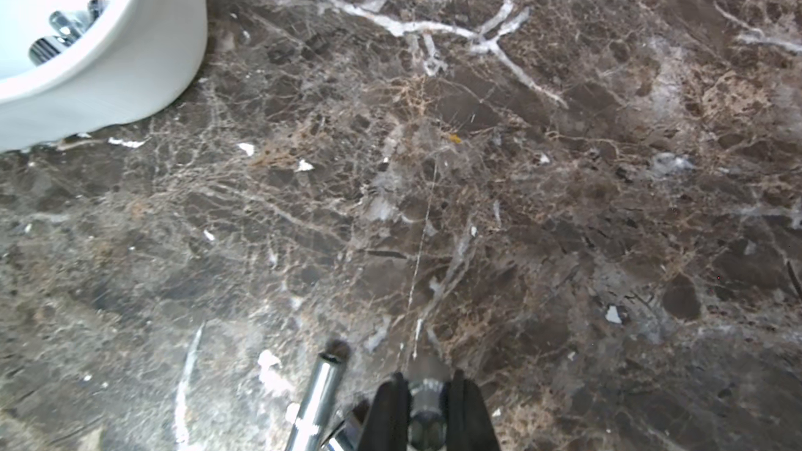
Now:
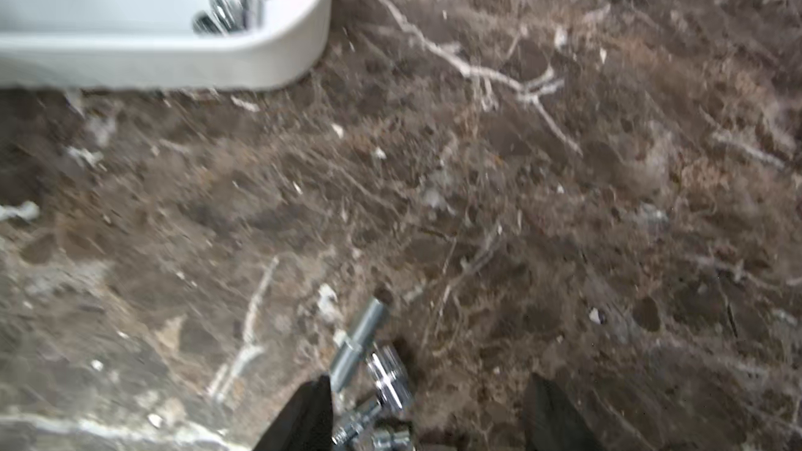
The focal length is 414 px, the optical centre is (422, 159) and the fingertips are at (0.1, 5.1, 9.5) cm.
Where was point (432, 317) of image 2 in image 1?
[405, 363]
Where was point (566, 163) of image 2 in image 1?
[547, 122]
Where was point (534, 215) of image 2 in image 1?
[515, 201]
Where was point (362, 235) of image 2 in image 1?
[299, 278]
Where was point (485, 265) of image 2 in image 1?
[462, 281]
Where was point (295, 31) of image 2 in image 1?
[120, 38]
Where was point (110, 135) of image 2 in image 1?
out of view
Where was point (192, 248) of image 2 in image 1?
[95, 341]
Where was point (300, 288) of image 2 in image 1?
[234, 362]
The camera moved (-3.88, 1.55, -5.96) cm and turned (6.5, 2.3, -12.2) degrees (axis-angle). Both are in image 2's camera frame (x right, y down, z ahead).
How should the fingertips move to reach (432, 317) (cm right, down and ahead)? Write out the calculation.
In image 1: (405, 363)
Lens distortion: small
Without the rotation = (405, 363) rotated by (-6.5, -2.3, 12.2) degrees = (336, 415)
Shift in y = 415 − 317 = 98 px
Pixels from centre = 415 − 159 = 256 px
Depth = (focal length × move down − pixels from centre × move ahead) ÷ shift = (414 × 1.55 − 256 × (-5.96)) ÷ 98 = (641.7 − (-1525.76)) ÷ 98 = 2167.46 ÷ 98 = 22.1 cm
Right of the camera ≈ 0.6 cm
Down from the camera ≈ 7.9 cm
From the fingertips = (right, down, depth) − fingertips = (0.6, 7.9, 22.1) − (0.1, 5.1, 9.5) = (0.5, 2.8, 12.6) cm
Between the fingers? no
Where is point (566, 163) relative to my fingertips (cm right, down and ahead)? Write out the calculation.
In image 1: (547, 122)
Lens distortion: small
Without the rotation = (547, 122) rotated by (-6.5, -2.3, 12.2) degrees = (529, 194)
Shift in x = 529 − 566 = -37 px
Pixels from centre = 529 − 422 = 107 px
Depth = (focal length × move right − pixels from centre × move ahead) ÷ shift = (414 × (-3.88) − 107 × (-5.96)) ÷ (-37) = (-1606.32 − (-637.72)) ÷ (-37) = -968.6 ÷ (-37) = 26.2 cm
Right of the camera = (x − centre x) × depth ÷ focal length = (566 − 422) × 26.2 ÷ 414 = 9.1 cm
Down from the camera = (y − centre y) × depth ÷ focal length = (163 − 159) × 26.2 ÷ 414 = 0.3 cm
From the fingertips = (right, down, depth) − fingertips = (9.1, 0.3, 26.2) − (0.1, 5.1, 9.5) = (9.0, -4.8, 16.7) cm
Between the fingers? no
